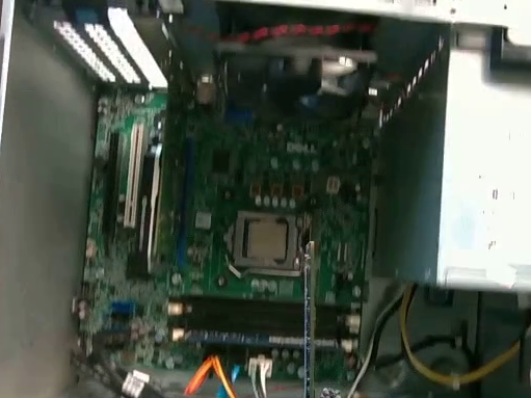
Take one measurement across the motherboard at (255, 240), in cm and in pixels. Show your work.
Actual size ≈ 24.3 cm
Edge pixels: (89, 222), (365, 253)
Size in pixels = √((365 − 89)² + (253 − 222)²) = 278 px
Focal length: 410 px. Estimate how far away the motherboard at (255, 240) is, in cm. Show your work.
Depth = focal length × actual size ÷ size in pixels = 410 × 24.3 ÷ 278 = 35.8 cm
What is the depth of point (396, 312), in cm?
37.3
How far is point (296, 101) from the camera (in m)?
0.29
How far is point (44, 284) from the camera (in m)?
0.30
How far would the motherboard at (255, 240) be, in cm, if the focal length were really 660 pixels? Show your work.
Depth = focal length × actual size ÷ size in pixels = 660 × 24.3 ÷ 278 = 57.7 cm
